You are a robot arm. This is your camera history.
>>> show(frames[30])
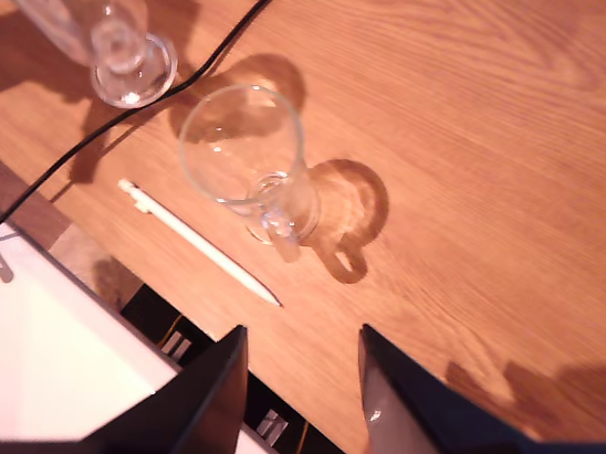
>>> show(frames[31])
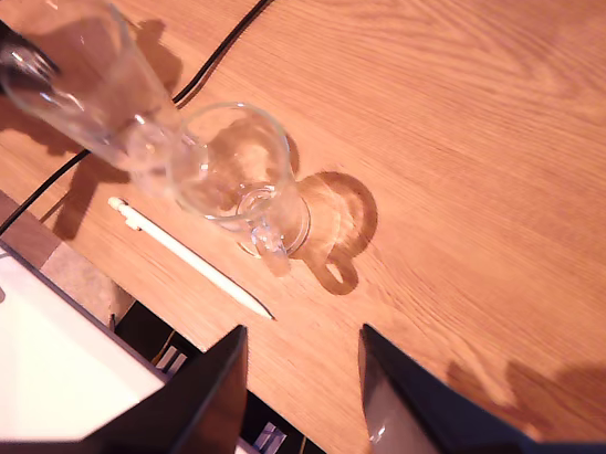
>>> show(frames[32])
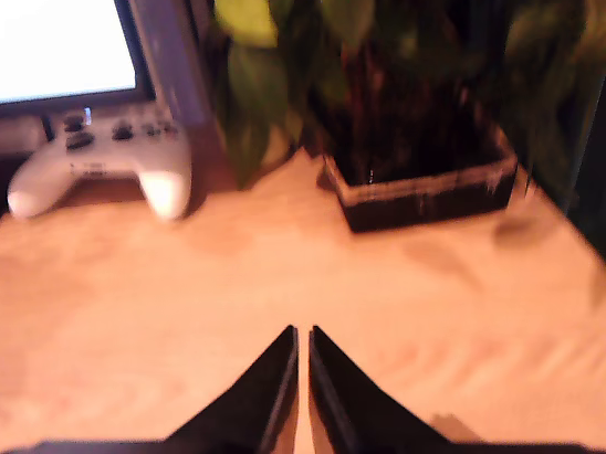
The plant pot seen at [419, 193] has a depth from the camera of 34.2 cm.
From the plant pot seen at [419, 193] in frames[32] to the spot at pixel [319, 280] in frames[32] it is 9.0 cm.
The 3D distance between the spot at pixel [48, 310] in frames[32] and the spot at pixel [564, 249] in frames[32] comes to 34.7 cm.
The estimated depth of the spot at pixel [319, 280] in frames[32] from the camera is 33.5 cm.
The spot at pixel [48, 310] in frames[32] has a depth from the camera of 34.2 cm.
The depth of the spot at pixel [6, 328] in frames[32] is 33.3 cm.
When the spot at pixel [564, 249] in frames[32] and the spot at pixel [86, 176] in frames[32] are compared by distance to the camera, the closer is the spot at pixel [564, 249] in frames[32].
